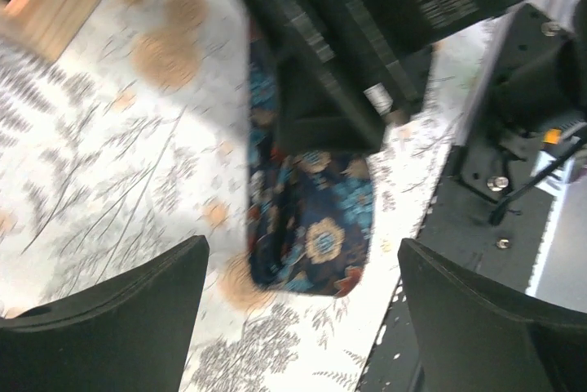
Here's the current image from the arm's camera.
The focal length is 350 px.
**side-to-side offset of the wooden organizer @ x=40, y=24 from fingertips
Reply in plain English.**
Approximately 156 mm left.

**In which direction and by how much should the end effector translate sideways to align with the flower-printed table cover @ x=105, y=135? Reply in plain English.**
137 mm left or so.

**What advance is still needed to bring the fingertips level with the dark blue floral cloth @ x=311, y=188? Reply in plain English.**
57 mm.

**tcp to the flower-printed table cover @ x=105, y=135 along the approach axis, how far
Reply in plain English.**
104 mm.

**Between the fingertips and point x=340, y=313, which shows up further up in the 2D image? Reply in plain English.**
In the 2D image, the fingertips appear further up.

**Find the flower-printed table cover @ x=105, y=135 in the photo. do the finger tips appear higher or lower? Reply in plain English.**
In the photo, the finger tips appear lower than the flower-printed table cover @ x=105, y=135.

